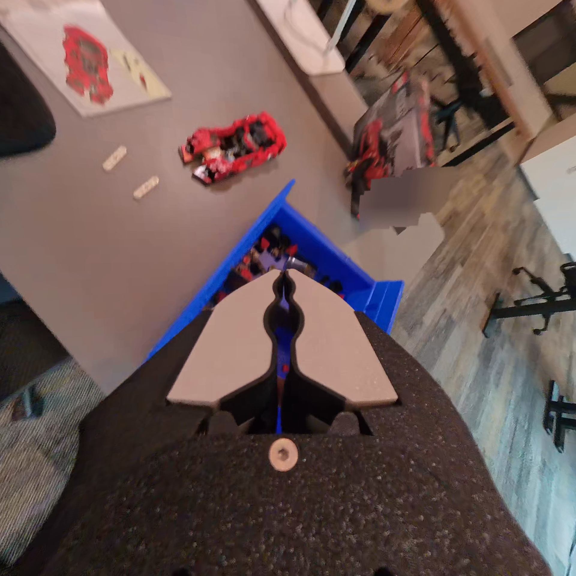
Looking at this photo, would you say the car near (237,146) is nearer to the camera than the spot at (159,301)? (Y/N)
N.
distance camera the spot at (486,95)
122.7 cm.
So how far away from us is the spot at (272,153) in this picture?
39.3 cm.
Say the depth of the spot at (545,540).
169.3 cm.
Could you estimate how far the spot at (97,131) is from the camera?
29.6 cm.
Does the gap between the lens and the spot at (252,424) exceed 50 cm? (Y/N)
N.
